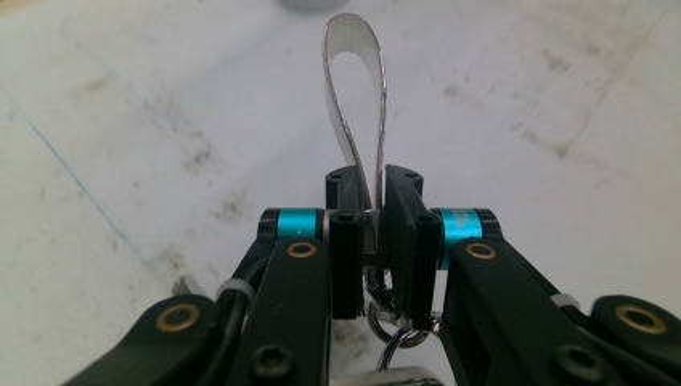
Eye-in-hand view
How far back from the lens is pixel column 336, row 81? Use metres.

Around 0.216 metres.

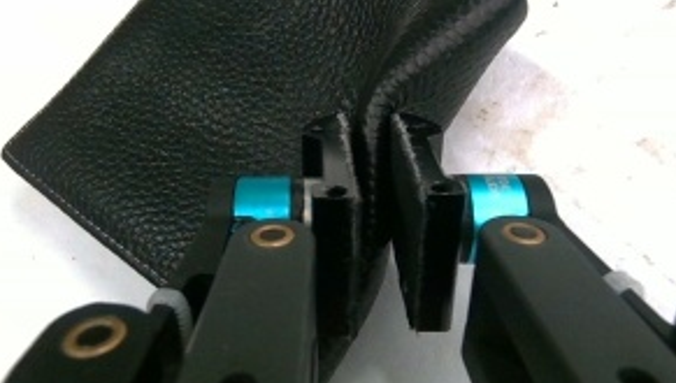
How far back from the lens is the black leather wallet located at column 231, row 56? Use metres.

Around 0.126 metres.

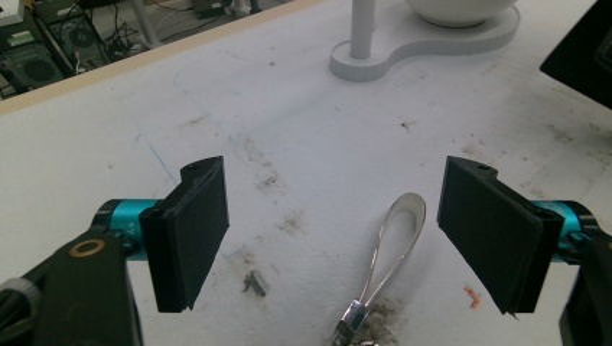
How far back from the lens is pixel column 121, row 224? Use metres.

Around 0.078 metres.

